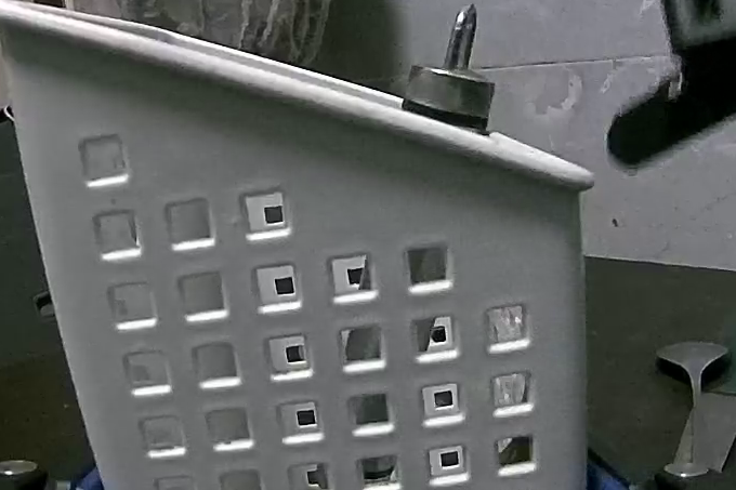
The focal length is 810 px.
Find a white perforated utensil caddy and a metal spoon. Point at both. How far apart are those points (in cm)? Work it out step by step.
White perforated utensil caddy: pixel (322, 296), depth ≈ 9.7 cm
Metal spoon: pixel (688, 360), depth ≈ 35.3 cm
Offset in the image plane ≈ 16.5 cm
Depth offset = 35.3 − 9.7 = 25.6 cm
Distance = √(offset in the image plane² + depth offset²) = √(16.5² + 25.6²) = 30.5 cm
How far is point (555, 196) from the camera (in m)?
0.097
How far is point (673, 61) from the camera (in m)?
0.489
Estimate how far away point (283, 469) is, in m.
0.103
